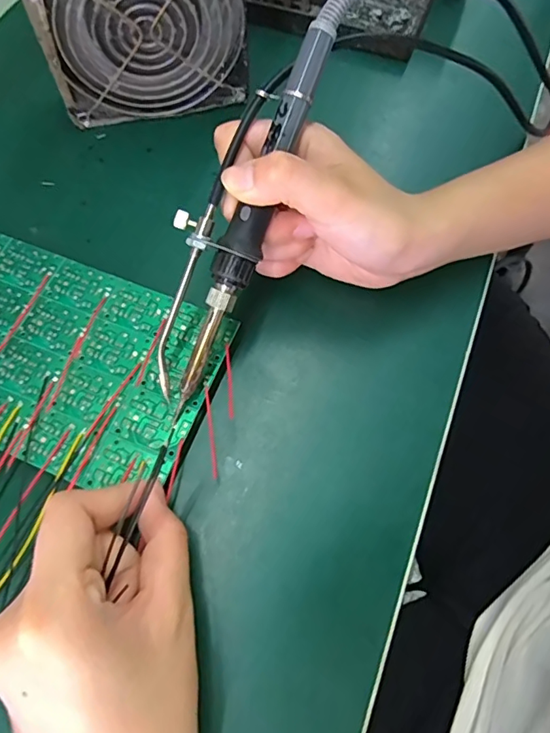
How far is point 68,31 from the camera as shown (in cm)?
26.7

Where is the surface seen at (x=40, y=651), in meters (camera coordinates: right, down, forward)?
(-0.071, 0.085, 0.160)

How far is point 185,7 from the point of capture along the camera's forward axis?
27.0 cm

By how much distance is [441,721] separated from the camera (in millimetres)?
397

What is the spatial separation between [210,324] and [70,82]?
0.189 meters

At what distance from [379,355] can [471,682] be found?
22.5 centimetres

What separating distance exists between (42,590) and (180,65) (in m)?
0.289

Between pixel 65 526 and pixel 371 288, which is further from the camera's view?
pixel 371 288

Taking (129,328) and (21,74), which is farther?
(21,74)

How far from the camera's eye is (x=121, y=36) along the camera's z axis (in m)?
0.278

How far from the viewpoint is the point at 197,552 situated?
0.782 feet

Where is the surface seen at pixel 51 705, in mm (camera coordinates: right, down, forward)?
(-68, 102, 162)

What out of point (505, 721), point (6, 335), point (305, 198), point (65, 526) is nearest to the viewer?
point (65, 526)

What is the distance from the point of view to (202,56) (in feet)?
0.980

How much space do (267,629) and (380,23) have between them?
399 mm

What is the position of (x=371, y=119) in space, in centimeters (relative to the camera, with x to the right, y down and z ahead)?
(9.0, -23.3, 46.8)

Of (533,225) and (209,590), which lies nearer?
(209,590)

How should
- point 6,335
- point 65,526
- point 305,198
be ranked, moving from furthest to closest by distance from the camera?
point 6,335 > point 305,198 > point 65,526

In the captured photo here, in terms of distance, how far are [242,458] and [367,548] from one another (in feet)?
0.228

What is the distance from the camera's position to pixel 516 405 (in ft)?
1.611

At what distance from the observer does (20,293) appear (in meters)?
0.267

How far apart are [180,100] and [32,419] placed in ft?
0.743

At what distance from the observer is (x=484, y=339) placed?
510 mm
